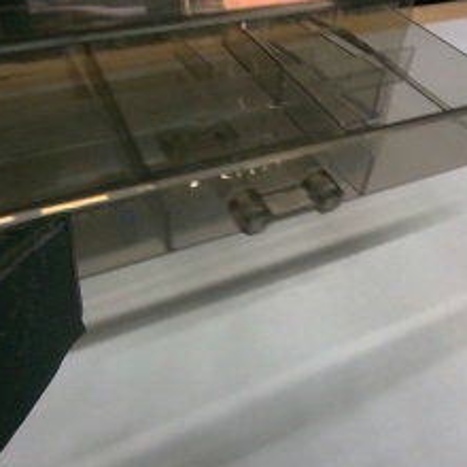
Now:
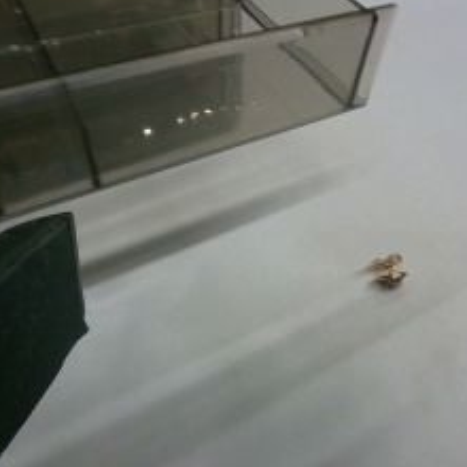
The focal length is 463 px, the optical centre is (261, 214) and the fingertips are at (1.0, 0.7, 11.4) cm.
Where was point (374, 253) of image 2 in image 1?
out of view
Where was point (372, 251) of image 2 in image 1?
out of view
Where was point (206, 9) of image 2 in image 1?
[367, 83]
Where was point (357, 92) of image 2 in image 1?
out of view
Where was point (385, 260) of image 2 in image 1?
out of view
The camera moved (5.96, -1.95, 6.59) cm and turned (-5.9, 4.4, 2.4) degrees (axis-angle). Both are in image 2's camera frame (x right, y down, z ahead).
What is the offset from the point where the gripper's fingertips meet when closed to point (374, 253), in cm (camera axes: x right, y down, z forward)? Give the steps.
Same point in image 1: out of view, so can't triangulate
Estimated depth ≈ 18.4 cm
Right of the camera = (x − centre x) × depth ÷ focal length = (374 − 261) × 18.4 ÷ 463 = 4.5 cm
Down from the camera = (y − centre y) × depth ÷ focal length = (253 − 214) × 18.4 ÷ 463 = 1.5 cm
From the fingertips = (right, down, depth) − fingertips = (4.5, 1.5, 18.4) − (1.0, 0.7, 11.4) = (3.5, 0.8, 7.0) cm
If I closed now, would that point be between the fingertips? no
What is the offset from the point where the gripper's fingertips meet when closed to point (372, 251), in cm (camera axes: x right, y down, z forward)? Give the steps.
Same point in image 1: out of view, so can't triangulate
Estimated depth ≈ 18.5 cm
Right of the camera = (x − centre x) × depth ÷ focal length = (372 − 261) × 18.5 ÷ 463 = 4.4 cm
Down from the camera = (y − centre y) × depth ÷ focal length = (251 − 214) × 18.5 ÷ 463 = 1.5 cm
From the fingertips = (right, down, depth) − fingertips = (4.4, 1.5, 18.5) − (1.0, 0.7, 11.4) = (3.4, 0.8, 7.1) cm
If I closed now, would that point be between the fingertips? no
